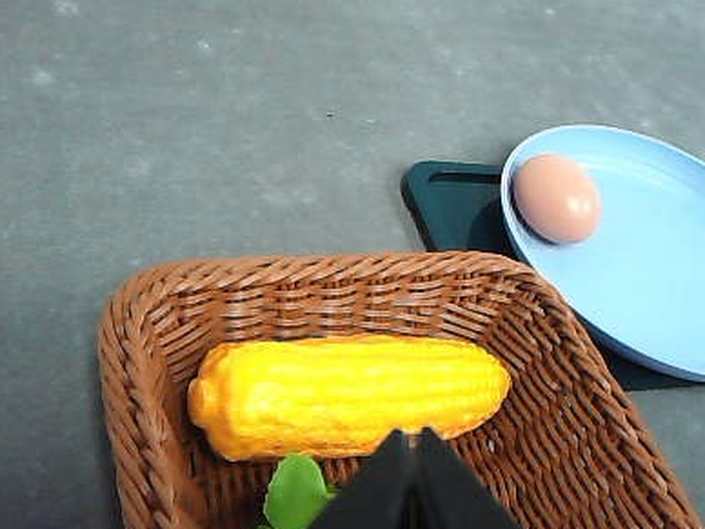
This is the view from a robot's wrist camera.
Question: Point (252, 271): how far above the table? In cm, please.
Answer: ~6.5cm.

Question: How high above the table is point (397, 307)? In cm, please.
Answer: ~4.5cm.

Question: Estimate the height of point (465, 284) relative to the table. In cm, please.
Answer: ~5.6cm.

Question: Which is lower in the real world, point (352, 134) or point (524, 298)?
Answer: Point (352, 134).

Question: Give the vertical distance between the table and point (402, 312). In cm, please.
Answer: ~4.4cm.

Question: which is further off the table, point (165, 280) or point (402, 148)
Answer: Point (165, 280).

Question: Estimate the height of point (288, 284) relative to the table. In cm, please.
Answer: ~5.9cm.

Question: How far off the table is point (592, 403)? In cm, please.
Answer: ~5.8cm.

